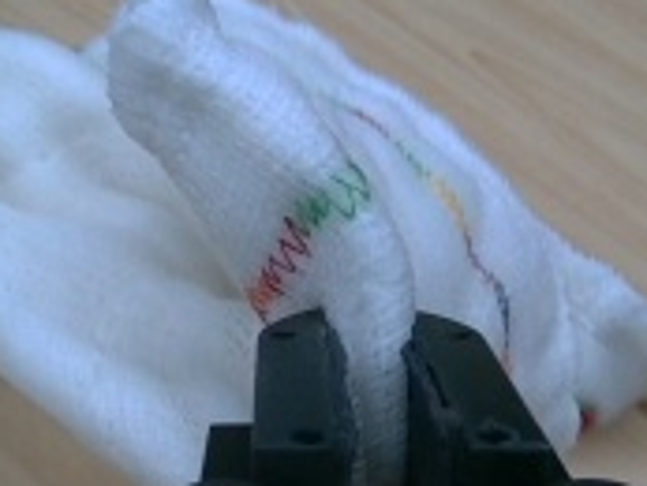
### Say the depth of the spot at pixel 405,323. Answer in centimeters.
That's 10 centimeters.

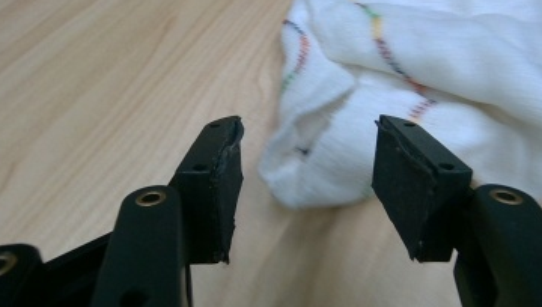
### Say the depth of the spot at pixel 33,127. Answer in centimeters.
That's 17 centimeters.

